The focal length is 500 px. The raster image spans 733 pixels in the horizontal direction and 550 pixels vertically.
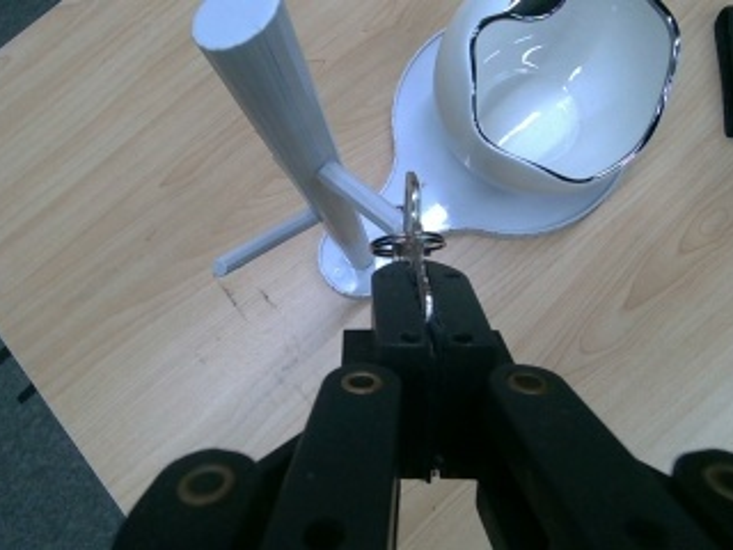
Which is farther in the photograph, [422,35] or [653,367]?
[422,35]

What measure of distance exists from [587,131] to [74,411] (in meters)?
0.401

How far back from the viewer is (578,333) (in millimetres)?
336

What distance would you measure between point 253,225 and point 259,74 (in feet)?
0.863

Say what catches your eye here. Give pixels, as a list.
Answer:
- metal key (411, 214)
- small ring (406, 244)

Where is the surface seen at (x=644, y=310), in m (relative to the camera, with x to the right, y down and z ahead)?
(0.189, 0.024, 0.336)

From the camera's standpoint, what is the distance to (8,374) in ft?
3.256

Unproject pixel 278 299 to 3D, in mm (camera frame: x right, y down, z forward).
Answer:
(-62, 17, 351)

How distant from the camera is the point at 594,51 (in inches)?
12.53

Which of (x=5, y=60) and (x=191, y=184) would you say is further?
(x=5, y=60)

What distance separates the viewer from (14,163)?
37.9 cm

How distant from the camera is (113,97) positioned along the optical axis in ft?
1.258

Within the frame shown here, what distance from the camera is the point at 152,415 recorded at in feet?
1.125

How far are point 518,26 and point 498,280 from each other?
0.520 ft

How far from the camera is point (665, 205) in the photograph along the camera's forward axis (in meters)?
0.347

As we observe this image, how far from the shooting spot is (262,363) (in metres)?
0.345

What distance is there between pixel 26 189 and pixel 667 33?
443 millimetres

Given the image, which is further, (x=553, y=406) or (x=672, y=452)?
(x=672, y=452)
